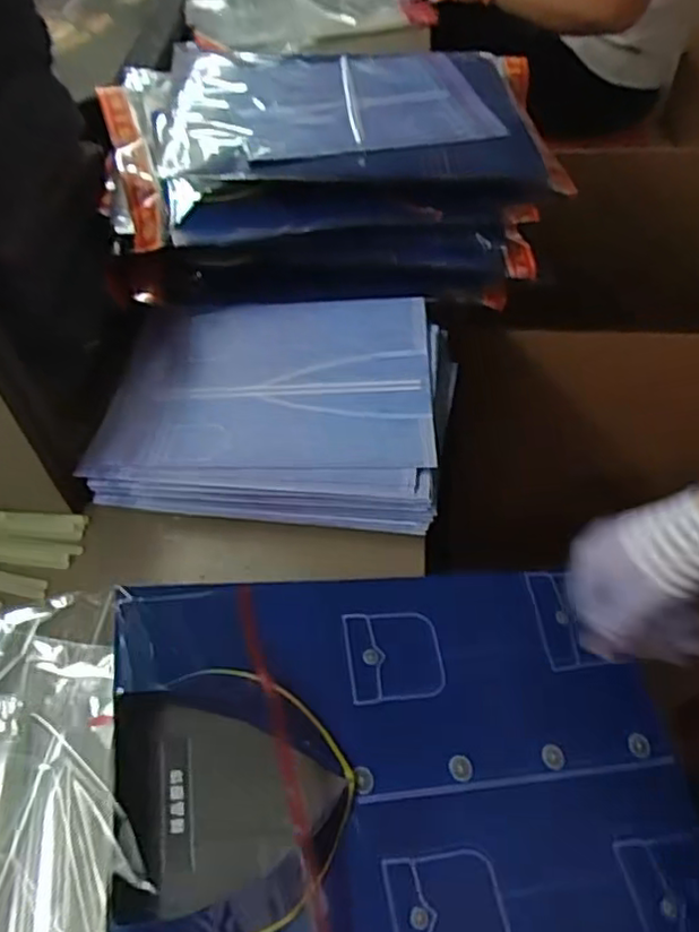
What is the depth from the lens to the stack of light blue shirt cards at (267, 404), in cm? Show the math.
Opposite edges: (116, 390), (447, 421)
True span across the view: about 30.1 cm
Span in pixels = sqrt((447 - 116)^2 + (421 - 390)^2) = 332 px
Focal length: about 720 px
Depth = focal length * true span / span in pixels = 720 * 30.1 / 332 = 65.3 cm
